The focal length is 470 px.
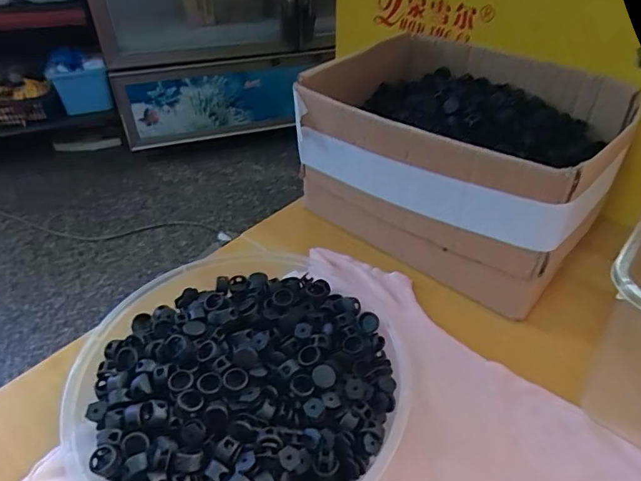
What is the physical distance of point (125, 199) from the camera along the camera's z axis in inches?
56.68

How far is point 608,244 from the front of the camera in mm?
440

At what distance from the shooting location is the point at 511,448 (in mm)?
324

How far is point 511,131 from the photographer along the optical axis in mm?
436

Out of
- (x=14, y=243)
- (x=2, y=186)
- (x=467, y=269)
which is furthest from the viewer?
(x=2, y=186)

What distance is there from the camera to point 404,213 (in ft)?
1.40

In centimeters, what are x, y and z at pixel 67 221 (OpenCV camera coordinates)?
(-73.9, -5.7, 138.0)

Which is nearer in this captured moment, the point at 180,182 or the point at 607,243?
the point at 607,243

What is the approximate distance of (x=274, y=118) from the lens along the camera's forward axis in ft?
5.17

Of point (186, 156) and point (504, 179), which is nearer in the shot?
point (504, 179)

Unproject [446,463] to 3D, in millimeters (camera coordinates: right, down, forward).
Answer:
(85, 151, 315)

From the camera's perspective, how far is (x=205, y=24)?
1.48 metres

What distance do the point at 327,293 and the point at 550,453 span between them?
0.665 ft

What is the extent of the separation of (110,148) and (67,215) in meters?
0.33

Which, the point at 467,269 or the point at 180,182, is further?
the point at 180,182

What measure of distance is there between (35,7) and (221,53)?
0.53 m

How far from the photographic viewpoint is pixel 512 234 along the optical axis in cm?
35.9

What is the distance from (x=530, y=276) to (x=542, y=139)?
151mm

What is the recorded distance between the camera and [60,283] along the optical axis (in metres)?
1.18

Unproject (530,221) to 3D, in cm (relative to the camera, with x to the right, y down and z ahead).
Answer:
(15.7, -1.4, 34.5)

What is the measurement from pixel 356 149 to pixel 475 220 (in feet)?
0.40

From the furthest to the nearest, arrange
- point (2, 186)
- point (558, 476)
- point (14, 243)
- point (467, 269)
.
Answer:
point (2, 186) → point (14, 243) → point (467, 269) → point (558, 476)

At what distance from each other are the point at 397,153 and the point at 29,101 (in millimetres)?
1462
